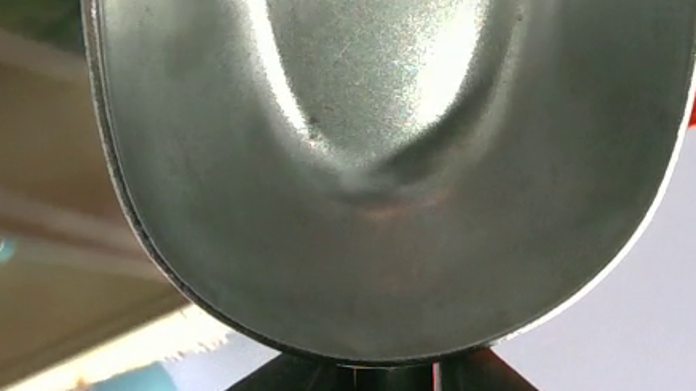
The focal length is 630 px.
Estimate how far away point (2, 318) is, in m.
0.230
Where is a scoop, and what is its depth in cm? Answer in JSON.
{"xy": [395, 75], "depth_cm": 11.6}
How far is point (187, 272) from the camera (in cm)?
9.3
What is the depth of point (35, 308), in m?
0.226
